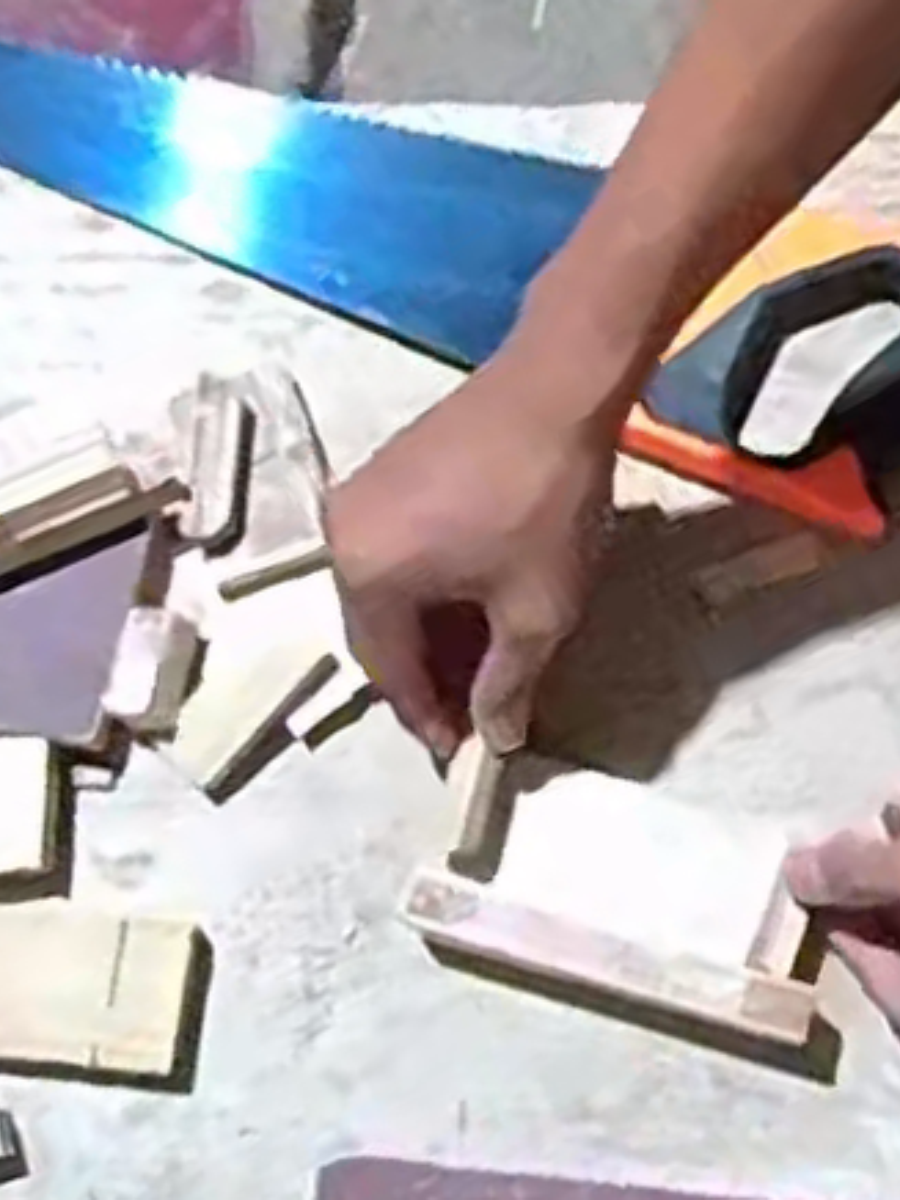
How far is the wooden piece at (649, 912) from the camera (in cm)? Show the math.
Edges: (401, 895), (838, 1032)
True size ≈ 15.5 cm
Size in the image = sqrt((838 - 401)^2 + (1032 - 895)^2) = 458 px
Focal length ≈ 1600 px
Distance from the camera = focal length * true size / size in the image = 1600 * 15.5 / 458 = 54.1 cm
